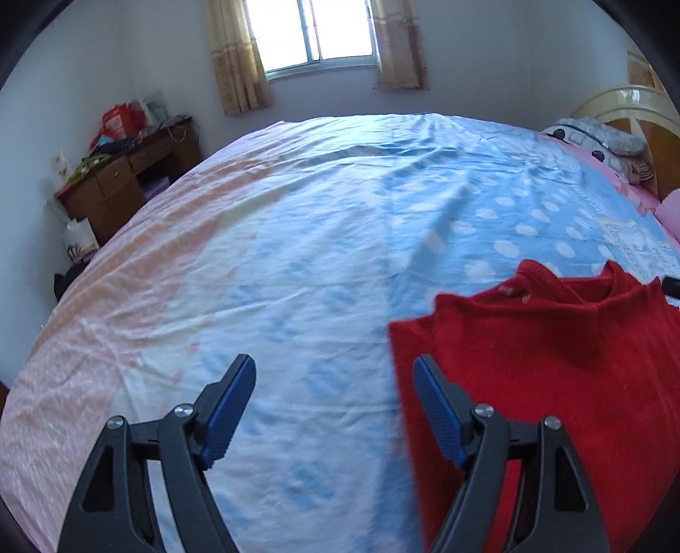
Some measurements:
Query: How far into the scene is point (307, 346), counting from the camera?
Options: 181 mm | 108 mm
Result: 181 mm
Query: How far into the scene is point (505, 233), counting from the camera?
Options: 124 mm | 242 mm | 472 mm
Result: 242 mm
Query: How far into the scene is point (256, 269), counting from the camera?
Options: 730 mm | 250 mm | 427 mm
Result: 250 mm
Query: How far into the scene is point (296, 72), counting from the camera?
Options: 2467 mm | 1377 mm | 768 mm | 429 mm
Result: 1377 mm
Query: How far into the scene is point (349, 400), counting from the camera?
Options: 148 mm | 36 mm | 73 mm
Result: 148 mm
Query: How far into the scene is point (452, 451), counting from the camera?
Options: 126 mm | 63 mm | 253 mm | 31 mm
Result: 63 mm
